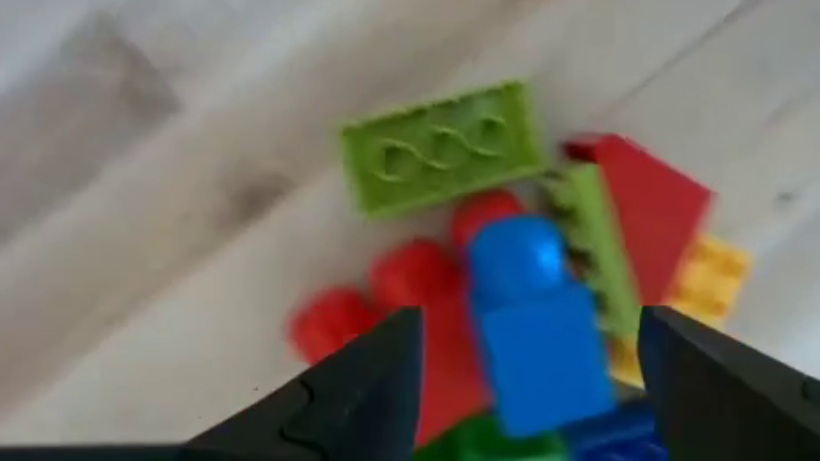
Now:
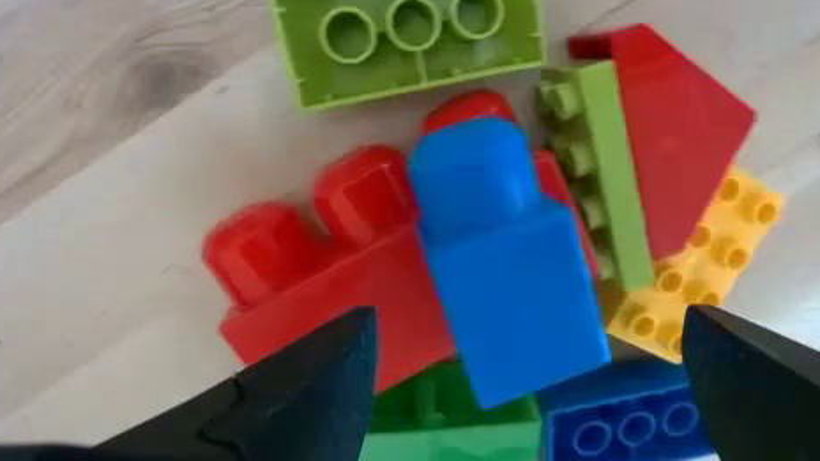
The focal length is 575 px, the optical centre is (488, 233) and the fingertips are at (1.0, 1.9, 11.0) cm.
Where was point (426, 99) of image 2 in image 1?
[454, 200]
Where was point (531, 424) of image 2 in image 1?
[555, 458]
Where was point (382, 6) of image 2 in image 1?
[422, 138]
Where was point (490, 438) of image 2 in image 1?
out of view
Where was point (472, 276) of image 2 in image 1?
[500, 338]
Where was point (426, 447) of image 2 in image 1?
out of view
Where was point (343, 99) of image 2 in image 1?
[392, 206]
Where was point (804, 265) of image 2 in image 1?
[784, 309]
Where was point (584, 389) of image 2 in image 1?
[600, 427]
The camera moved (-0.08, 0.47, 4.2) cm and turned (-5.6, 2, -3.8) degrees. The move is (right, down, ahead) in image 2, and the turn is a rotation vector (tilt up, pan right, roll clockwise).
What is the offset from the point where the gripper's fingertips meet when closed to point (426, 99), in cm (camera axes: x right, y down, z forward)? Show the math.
Same point in image 1: (454, 200)
Lens distortion: small
Corrected for the turn = (454, 200) rotated by (5.6, -2, 3.8) degrees = (438, 140)
Parallax in y = 140 - 99 = 41 px
Pixels from centre = 140 - 233 = -93 px
Depth = (focal length · move down - pixels from centre · move ahead) / parallax = (575 · 0.47 - (-93) · 4.2) / 41 = (270.25 - (-390.6)) / 41 = 660.85 / 41 = 16.1 cm
Right of the camera = (x - centre x) · depth / focal length = (426 - 488) · 16.1 / 575 = -1.7 cm
Down from the camera = (y - centre y) · depth / focal length = (99 - 233) · 16.1 / 575 = -3.8 cm
From the fingertips = (right, down, depth) - fingertips = (-1.7, -3.8, 16.1) - (1.0, 1.9, 11.0) = (-2.7, -5.7, 5.1) cm
If I closed now, would that point be between the fingertips? no
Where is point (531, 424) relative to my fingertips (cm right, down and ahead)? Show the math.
Same point in image 1: (555, 458)
Lens distortion: small
Corrected for the turn = (555, 458) rotated by (5.6, -2, 3.8) degrees = (520, 398)
Parallax in y = 398 - 424 = -26 px
Pixels from centre = 398 - 233 = 165 px
Depth = (focal length · move down - pixels from centre · move ahead) / parallax = (575 · 0.47 - 165 · 4.2) / (-26) = (270.25 - 693) / (-26) = -422.75 / (-26) = 16.3 cm
Right of the camera = (x - centre x) · depth / focal length = (531 - 488) · 16.3 / 575 = 1.2 cm
Down from the camera = (y - centre y) · depth / focal length = (424 - 233) · 16.3 / 575 = 5.4 cm
From the fingertips = (right, down, depth) - fingertips = (1.2, 5.4, 16.3) - (1.0, 1.9, 11.0) = (0.2, 3.5, 5.3) cm
If I closed now, would that point be between the fingertips? no
